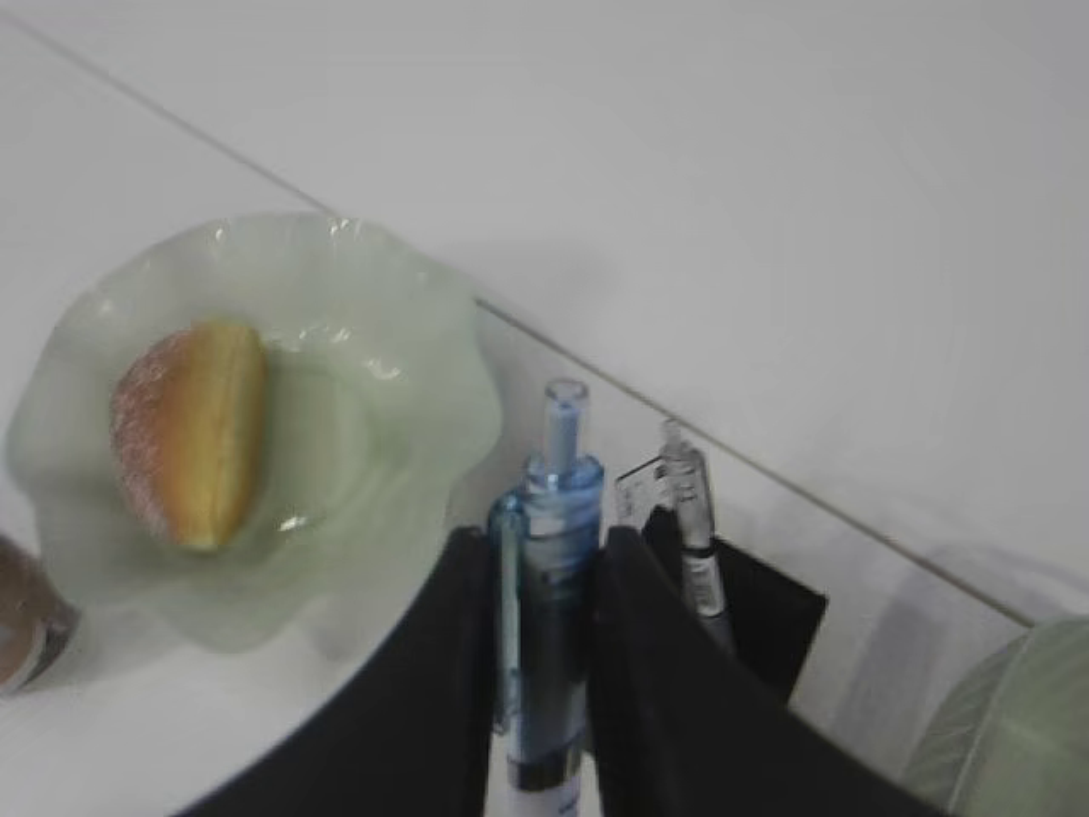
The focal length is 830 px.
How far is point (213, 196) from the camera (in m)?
0.521
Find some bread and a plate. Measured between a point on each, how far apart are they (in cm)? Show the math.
Bread: pixel (188, 409), depth ≈ 37.9 cm
Plate: pixel (383, 404), depth ≈ 45.0 cm
Difference in the image plane ≈ 7.4 cm
Depth difference = 45.0 - 37.9 = 7.1 cm
Straight-line distance = √(difference in the image plane² + depth difference²) = √(7.4² + 7.1²) = 10.3 cm
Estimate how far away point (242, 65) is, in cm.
57.7
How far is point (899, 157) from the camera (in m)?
0.556
